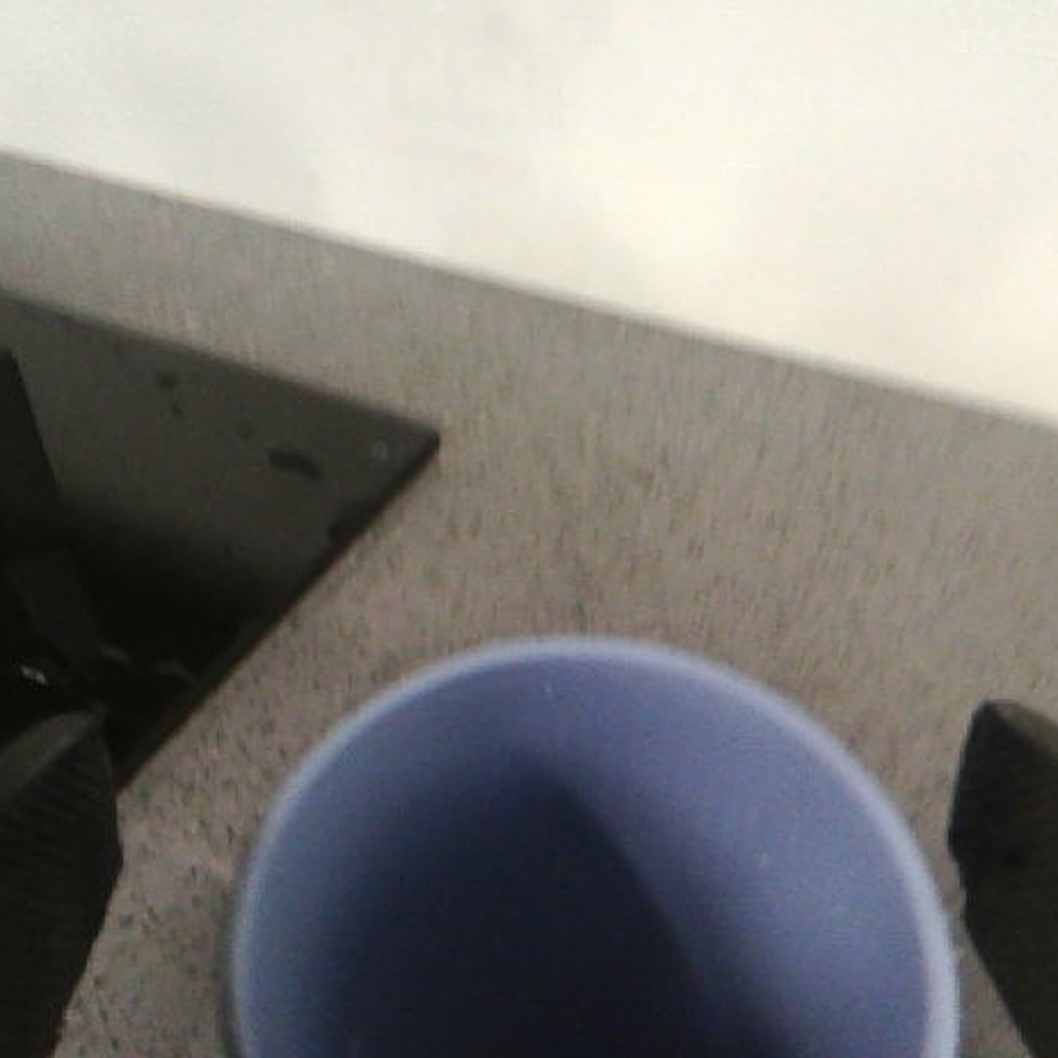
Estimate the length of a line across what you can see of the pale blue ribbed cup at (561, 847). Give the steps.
Actual size ~ 8.3 cm
Edge pixels: (254, 847), (917, 847)
Apparent size = 917 - 254 = 663 px
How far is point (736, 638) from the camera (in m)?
0.309
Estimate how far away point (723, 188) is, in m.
0.396
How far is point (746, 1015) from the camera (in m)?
0.162
